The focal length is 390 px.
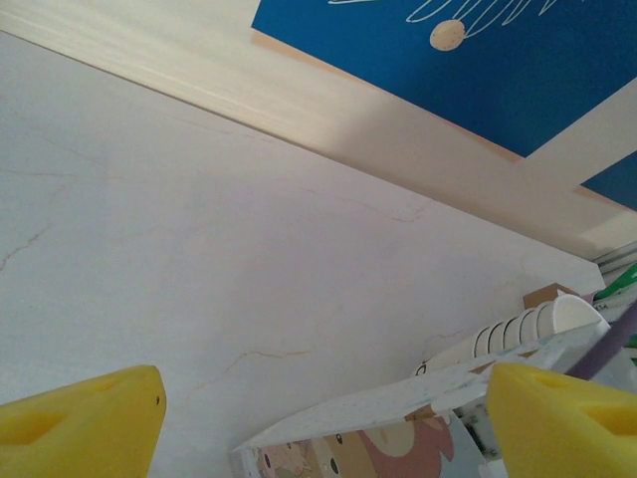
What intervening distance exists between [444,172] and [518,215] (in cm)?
19.3

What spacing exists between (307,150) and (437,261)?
24.2cm

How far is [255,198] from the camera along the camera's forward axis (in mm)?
464

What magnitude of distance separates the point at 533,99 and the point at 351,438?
473mm

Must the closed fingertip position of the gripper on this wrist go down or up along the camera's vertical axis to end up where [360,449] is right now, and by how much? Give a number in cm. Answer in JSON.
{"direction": "down", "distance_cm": 5.5}

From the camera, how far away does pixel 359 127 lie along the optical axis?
52.0 cm

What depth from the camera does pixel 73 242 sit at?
1.141 ft

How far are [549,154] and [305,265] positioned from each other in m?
0.393

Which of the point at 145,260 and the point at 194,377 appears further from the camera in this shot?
the point at 145,260

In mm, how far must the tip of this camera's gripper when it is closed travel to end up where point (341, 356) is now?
337

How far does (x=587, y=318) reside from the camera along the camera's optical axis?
0.330 meters

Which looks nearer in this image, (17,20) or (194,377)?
(194,377)

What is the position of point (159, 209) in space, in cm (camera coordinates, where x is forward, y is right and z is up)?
(40.2, -16.4, 3.0)

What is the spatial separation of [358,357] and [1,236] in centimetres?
35.1

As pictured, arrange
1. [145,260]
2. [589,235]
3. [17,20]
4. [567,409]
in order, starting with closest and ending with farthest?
[567,409]
[145,260]
[17,20]
[589,235]

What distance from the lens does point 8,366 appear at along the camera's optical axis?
28.7cm

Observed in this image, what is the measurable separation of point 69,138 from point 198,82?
15.6cm

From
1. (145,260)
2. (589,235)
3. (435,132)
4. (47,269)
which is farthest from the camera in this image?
(589,235)

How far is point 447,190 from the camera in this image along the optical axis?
2.062 ft

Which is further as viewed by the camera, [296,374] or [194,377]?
[296,374]

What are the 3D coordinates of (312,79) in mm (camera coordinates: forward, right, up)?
(459, -8, 187)

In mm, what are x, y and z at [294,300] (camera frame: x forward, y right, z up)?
(424, -27, -67)

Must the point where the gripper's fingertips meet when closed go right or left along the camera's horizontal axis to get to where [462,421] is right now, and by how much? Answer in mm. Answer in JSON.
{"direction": "right", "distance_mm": 45}

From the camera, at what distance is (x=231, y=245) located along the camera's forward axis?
42.0 centimetres

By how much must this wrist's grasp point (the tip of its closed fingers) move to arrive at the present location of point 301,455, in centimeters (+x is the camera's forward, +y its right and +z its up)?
(12.2, -1.2, -8.5)

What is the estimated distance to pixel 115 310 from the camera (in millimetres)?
338

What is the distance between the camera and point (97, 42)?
422 mm
